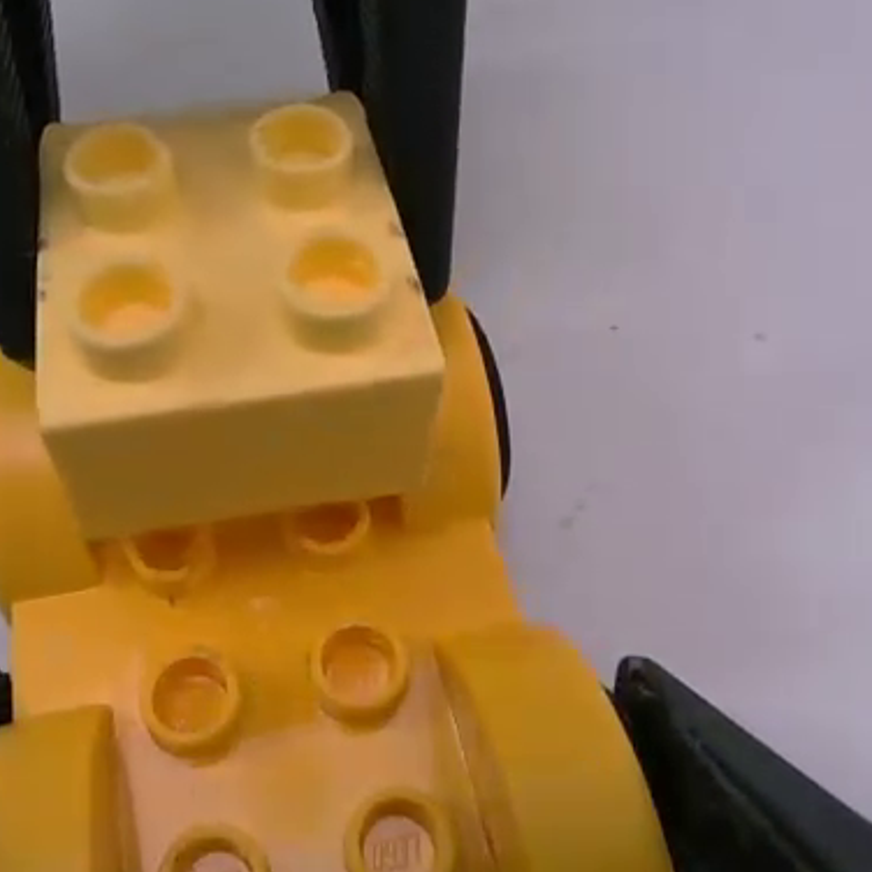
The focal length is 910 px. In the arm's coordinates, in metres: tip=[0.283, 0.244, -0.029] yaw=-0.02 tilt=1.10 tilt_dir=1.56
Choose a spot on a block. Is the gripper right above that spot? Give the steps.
Block: pixel (240, 360)
Spot straight below the gripper: (308, 715)
Gap right in the picture ≈ -0.004 m
Gap up in the picture ≈ 0.015 m
Picture right, in the arm's axes = (cos(yaw), sin(yaw)) = (cos(-0.02), sin(-0.02)) = (1.000, -0.020)
Picture up, in the arm's axes = (-sin(yaw), cos(yaw)) = (0.020, 1.000)
Move = gap right × picture right + gap up × picture up = -0.004 × (1.000, -0.020) + 0.015 × (0.020, 1.000) = (-0.004, 0.015) m
Goal = tip + move = (0.283, 0.244) + (-0.004, 0.015) = (0.279, 0.259) m
Length of the move = √((-0.004)² + 0.015²) = 0.016 m
Lined up (within 0.02 m)? 0.016 < 0.02, so yes
